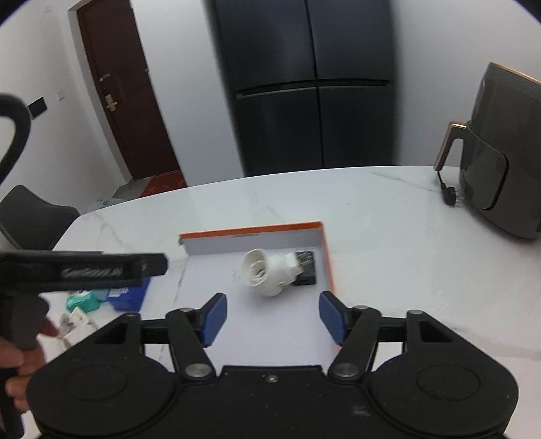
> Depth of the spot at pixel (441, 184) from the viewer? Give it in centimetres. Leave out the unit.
43.9
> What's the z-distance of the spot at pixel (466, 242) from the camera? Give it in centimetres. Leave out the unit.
34.3
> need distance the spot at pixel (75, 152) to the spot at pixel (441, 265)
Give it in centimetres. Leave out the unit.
246.4
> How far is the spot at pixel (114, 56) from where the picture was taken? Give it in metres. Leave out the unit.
1.467
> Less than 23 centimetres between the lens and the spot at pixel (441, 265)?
No.
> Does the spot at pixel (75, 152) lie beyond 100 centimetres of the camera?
Yes.
